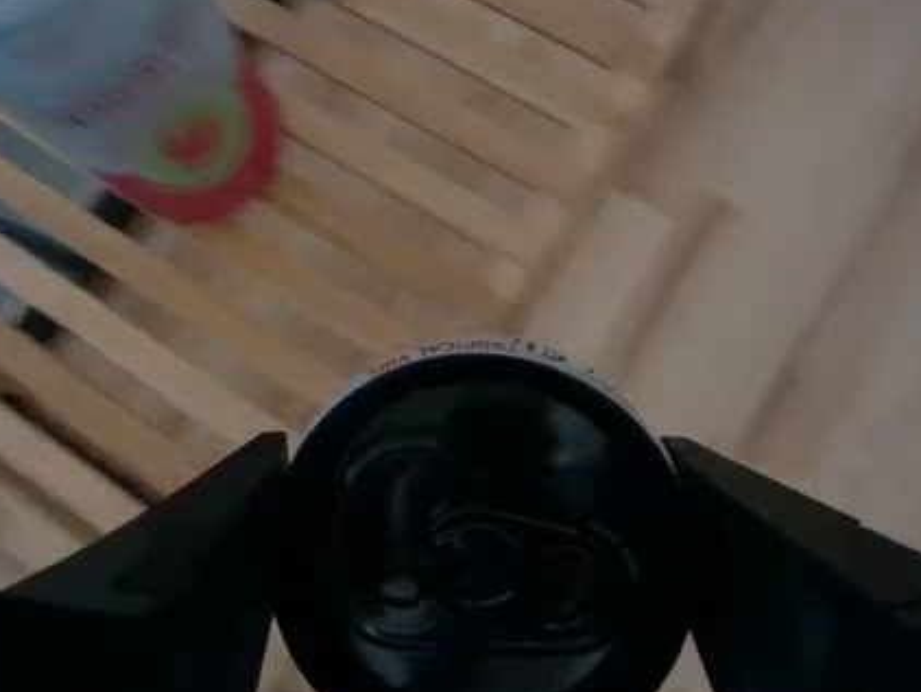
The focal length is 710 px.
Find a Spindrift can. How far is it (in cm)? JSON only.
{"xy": [485, 612], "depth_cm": 9.0}
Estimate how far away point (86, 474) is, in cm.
25.5
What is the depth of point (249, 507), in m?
0.081
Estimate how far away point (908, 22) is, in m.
0.412
